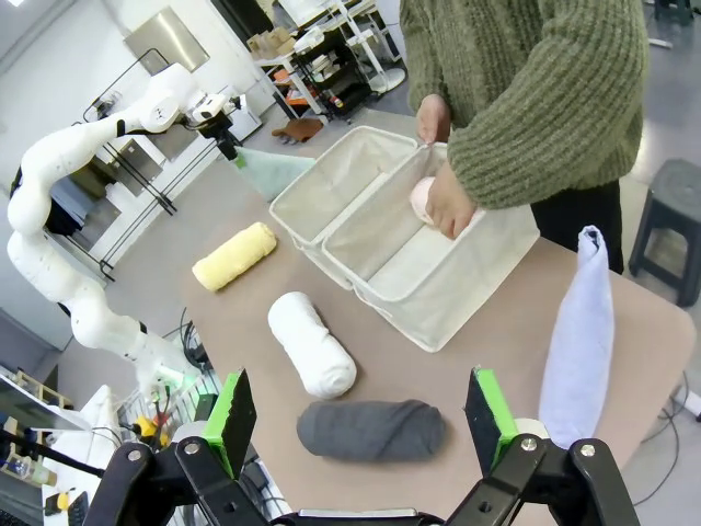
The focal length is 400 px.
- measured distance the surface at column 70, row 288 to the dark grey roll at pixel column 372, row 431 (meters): 0.82
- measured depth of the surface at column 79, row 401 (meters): 2.85
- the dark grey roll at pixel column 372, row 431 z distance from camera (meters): 0.49
